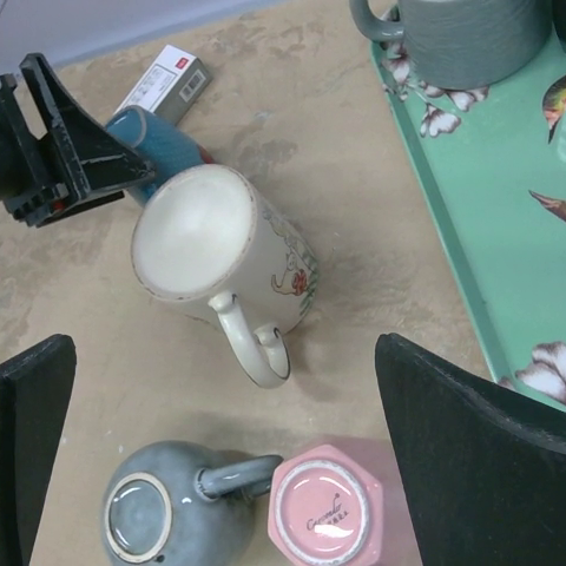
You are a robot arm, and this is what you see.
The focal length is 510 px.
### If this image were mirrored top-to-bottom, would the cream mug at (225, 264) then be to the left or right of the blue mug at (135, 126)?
right

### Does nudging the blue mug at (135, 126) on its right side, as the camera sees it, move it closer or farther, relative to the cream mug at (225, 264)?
farther

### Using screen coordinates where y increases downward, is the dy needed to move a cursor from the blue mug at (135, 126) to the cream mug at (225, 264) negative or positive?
positive

